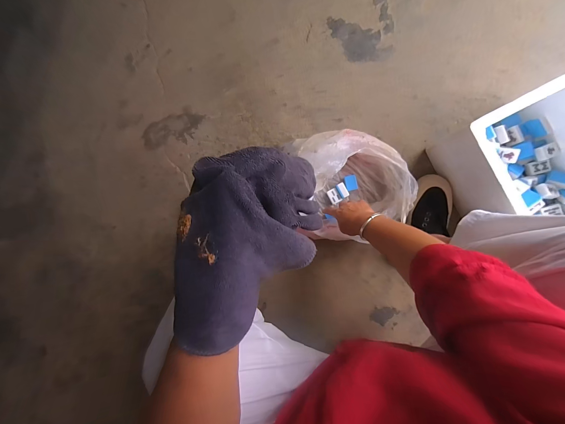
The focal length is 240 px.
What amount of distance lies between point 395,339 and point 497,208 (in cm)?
41.2

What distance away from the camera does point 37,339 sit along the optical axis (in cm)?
79.4

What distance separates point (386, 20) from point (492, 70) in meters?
0.291

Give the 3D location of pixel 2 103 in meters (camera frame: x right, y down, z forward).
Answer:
(-0.933, -0.363, 0.814)

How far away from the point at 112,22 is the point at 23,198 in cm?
66.7

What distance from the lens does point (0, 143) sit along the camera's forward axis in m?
0.810

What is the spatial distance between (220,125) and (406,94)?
1.694ft

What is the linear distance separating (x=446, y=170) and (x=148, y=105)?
2.765 ft

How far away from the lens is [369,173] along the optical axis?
0.654 m

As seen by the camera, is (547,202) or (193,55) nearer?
(547,202)

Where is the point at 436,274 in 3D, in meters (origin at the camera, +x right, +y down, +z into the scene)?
(0.176, 0.072, 0.280)

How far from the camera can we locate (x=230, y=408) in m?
0.223

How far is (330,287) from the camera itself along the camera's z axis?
2.276 feet

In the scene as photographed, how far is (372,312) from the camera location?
2.233ft

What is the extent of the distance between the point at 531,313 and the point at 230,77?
77.9cm

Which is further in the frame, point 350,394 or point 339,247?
point 339,247

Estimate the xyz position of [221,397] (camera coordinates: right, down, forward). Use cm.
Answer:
(-5.1, 15.7, 20.7)

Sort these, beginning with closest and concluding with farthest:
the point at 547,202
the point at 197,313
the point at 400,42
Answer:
the point at 197,313
the point at 547,202
the point at 400,42

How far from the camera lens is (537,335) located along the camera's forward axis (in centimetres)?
18.7

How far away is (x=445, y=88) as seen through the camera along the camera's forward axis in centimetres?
62.4

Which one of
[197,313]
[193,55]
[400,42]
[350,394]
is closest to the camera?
[197,313]

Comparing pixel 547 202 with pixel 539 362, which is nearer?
pixel 539 362

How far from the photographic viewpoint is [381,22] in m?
0.636
